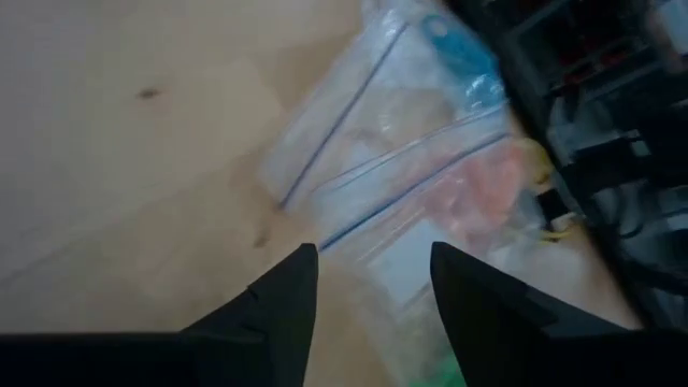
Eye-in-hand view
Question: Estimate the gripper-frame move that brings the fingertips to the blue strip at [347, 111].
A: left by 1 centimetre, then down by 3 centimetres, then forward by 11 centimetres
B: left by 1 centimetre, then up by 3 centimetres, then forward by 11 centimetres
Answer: B

